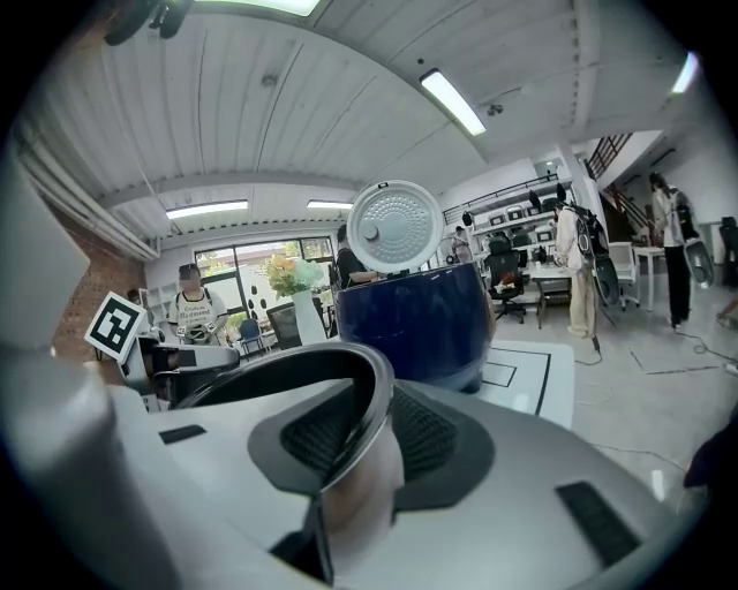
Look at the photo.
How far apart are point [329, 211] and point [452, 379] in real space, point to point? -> 14.7ft
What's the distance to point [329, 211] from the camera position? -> 13.0ft
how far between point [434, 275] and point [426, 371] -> 0.4ft
